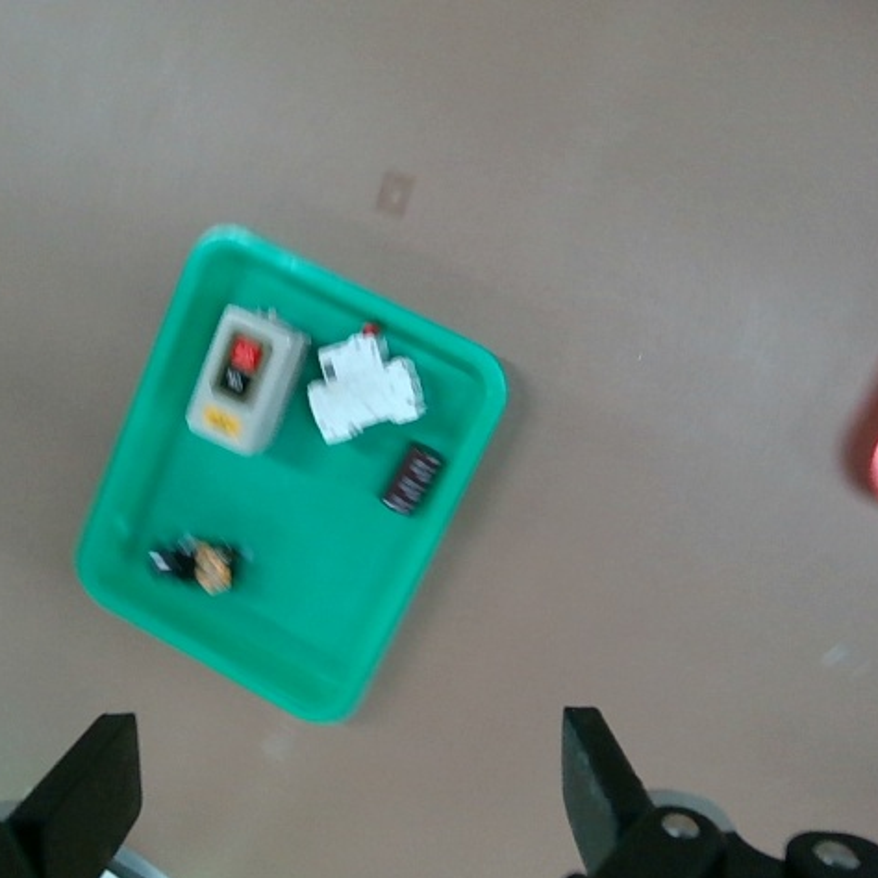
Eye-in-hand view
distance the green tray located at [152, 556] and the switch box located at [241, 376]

176 millimetres

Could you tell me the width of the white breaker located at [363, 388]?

81 millimetres

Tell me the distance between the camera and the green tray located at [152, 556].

586 millimetres

